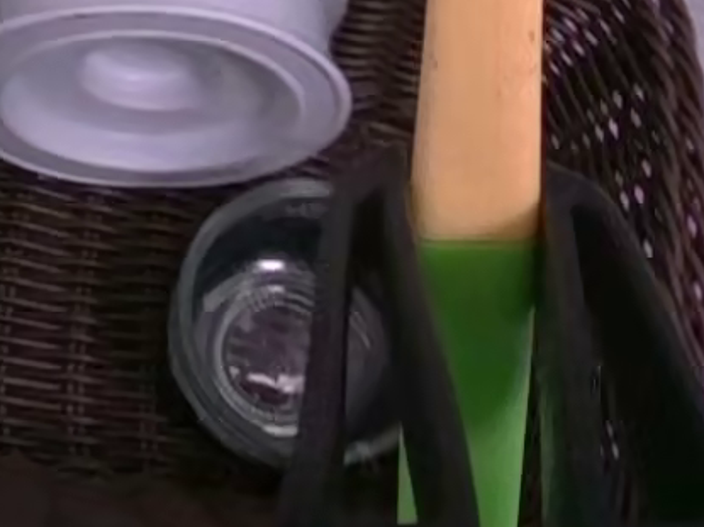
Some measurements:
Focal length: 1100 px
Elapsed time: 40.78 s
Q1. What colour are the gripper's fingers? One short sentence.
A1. The gripper's fingers are black.

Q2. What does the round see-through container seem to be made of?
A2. Clear glass or plastic

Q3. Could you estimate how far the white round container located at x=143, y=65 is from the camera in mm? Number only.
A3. 292

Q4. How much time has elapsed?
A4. 40.78 s

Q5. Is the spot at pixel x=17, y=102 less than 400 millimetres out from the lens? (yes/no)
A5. yes

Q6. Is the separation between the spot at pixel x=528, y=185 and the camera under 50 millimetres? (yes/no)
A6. no

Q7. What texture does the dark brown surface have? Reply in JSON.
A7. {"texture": "woven"}

